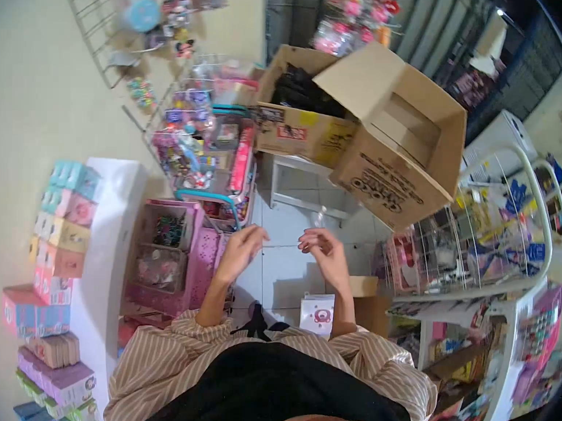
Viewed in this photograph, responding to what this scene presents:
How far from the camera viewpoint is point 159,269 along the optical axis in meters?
0.46

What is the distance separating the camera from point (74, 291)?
0.828ft

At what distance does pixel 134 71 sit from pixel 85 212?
34.3 centimetres

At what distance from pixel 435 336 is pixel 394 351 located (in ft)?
2.34

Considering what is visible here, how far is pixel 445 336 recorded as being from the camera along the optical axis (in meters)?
0.64

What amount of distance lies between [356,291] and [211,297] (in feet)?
2.77

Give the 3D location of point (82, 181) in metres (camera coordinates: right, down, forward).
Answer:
(-0.315, -0.046, 0.250)

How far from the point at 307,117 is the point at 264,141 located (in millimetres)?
205

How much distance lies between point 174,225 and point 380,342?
541 mm

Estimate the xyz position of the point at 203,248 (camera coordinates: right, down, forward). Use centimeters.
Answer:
(-29.8, 14.8, 82.1)

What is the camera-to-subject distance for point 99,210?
0.995 feet

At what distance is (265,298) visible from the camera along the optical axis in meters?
1.29

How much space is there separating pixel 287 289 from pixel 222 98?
1.15m

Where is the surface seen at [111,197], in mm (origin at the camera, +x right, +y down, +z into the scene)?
(-300, -22, 314)

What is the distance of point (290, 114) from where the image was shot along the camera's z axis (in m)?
0.61

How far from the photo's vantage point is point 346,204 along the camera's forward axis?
60.29 inches

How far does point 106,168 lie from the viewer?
1.074 ft

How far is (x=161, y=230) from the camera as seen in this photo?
548mm

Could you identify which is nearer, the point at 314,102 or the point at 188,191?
the point at 314,102
